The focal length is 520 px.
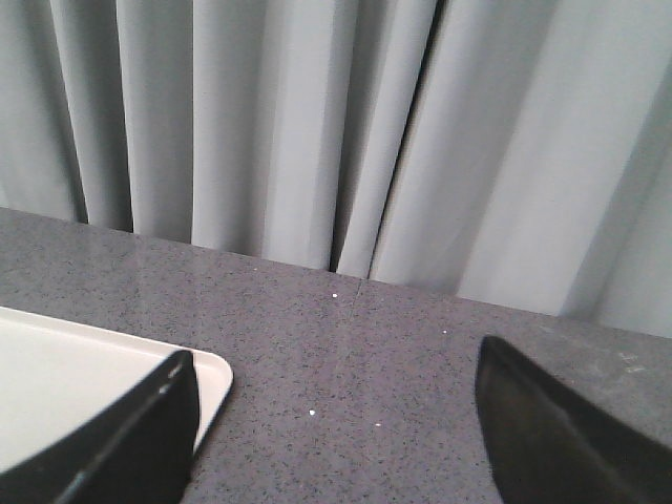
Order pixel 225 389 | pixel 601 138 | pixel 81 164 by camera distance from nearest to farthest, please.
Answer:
pixel 225 389, pixel 601 138, pixel 81 164

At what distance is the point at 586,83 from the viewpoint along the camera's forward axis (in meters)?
0.529

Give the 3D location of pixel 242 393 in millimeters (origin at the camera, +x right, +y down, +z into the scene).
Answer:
(-81, 137, 465)

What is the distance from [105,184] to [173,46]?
0.679 ft

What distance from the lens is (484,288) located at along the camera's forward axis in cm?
67.8

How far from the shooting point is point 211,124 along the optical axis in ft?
2.000

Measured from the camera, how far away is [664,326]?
0.629 m

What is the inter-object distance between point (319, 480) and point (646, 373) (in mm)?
379

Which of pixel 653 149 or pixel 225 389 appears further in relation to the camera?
pixel 653 149

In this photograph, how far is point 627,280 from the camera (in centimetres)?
63.3

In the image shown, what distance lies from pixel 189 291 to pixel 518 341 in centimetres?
37.4

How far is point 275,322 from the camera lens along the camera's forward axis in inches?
21.97

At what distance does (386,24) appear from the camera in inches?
21.46

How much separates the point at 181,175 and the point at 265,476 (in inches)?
16.76

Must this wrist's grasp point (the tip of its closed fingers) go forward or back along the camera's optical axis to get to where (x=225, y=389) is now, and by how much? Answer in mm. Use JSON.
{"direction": "forward", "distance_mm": 337}

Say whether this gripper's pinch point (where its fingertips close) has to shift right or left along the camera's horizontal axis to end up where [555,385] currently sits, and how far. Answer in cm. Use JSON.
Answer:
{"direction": "right", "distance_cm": 3.6}

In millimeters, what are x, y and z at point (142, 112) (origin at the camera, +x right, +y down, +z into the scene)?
(-232, -155, 633)

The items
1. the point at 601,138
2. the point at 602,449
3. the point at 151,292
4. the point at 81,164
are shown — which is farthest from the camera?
the point at 81,164

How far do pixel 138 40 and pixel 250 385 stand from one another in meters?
0.407

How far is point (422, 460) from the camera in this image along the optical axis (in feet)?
1.389

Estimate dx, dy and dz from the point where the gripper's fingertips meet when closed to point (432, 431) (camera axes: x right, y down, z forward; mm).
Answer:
(83, 134, 335)

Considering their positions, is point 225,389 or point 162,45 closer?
point 225,389

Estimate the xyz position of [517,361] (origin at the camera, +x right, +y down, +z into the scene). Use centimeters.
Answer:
(3.5, 2.3, 10.0)

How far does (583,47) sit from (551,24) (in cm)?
4.0

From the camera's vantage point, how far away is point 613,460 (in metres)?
0.068

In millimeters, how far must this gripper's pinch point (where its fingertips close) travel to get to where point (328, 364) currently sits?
405

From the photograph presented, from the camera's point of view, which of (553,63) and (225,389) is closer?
(225,389)
